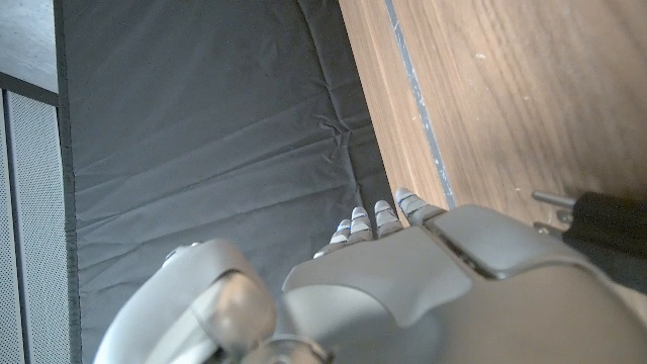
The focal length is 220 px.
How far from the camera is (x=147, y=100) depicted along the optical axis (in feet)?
2.028

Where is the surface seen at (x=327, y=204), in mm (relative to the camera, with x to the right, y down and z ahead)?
(19, 34, 505)

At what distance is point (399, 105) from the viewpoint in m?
0.314

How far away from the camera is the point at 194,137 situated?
0.579 metres

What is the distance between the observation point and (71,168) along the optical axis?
0.633 meters

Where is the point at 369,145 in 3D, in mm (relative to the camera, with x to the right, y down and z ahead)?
(115, -89, 507)

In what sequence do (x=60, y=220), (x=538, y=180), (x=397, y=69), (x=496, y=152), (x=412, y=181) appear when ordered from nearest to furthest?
(x=538, y=180)
(x=496, y=152)
(x=397, y=69)
(x=412, y=181)
(x=60, y=220)

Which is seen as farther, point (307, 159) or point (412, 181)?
point (307, 159)

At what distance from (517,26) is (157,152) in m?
0.710

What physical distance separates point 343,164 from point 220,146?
0.309m

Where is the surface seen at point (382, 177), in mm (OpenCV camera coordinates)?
(141, -22, 495)

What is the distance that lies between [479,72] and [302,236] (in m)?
0.419

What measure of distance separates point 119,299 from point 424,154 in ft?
2.406

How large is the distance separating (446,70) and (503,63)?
0.200ft

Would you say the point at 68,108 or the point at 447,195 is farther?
the point at 68,108

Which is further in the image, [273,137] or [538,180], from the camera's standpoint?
[273,137]

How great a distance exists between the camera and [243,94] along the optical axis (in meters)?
0.572

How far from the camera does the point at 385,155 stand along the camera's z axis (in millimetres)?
458

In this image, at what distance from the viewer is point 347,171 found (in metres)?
0.507

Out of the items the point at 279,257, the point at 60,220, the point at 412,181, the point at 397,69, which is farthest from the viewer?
the point at 60,220

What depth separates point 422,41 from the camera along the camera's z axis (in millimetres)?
212

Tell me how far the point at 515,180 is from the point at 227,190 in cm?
53.1

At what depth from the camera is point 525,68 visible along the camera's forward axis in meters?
0.117
